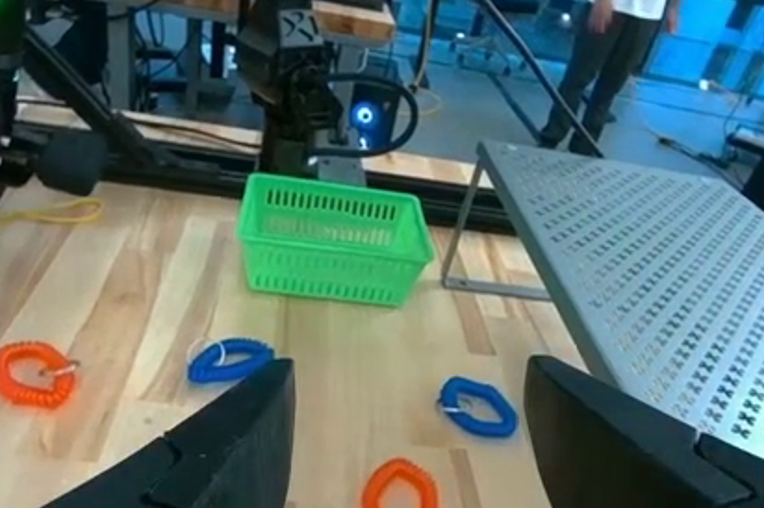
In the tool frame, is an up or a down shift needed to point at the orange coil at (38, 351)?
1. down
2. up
1.
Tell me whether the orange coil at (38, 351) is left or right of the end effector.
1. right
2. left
2.
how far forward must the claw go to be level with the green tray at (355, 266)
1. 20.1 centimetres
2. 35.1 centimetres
2.
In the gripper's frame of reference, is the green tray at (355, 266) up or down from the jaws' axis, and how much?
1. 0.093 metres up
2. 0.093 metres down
2.
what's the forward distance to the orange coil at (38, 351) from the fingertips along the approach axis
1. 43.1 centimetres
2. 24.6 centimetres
2.
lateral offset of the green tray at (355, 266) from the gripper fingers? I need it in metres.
0.019 metres left.
